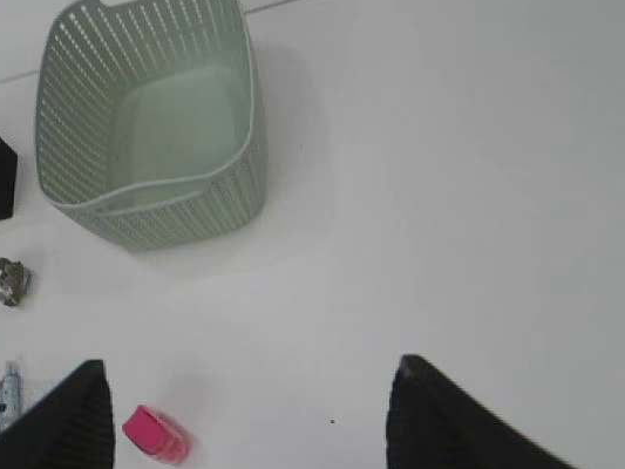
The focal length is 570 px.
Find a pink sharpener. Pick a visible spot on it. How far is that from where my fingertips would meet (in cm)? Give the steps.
Where the fingertips would meet: pixel (246, 374), depth ≈ 12.1 cm
Pink sharpener: pixel (157, 433), depth ≈ 34.0 cm
Forward = object depth − fingertip depth = 34.0 − 12.1 = 21.9 cm
Right of the fingertips ≈ -5.4 cm
Down from the fingertips ≈ 8.0 cm
Distance = √(forward² + right² + down²) = √(21.9² + (-5.4)² + 8.0²) = 23.9 cm
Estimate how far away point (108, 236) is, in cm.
40.1
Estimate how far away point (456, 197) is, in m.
0.402
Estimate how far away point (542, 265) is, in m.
0.367
